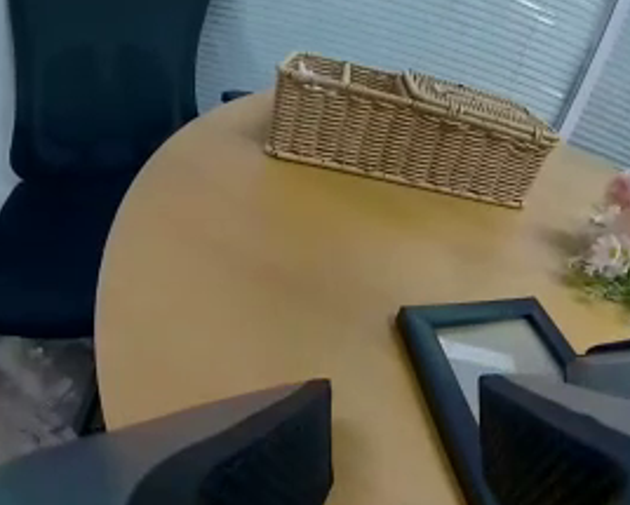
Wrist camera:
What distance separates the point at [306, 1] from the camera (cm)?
74.6 centimeters
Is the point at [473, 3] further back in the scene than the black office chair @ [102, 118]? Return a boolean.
false
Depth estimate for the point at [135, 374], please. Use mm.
166 millimeters
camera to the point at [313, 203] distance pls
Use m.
0.300 meters
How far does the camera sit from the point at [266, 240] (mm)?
254 millimeters
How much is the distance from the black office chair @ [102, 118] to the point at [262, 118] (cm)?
57.4 centimeters
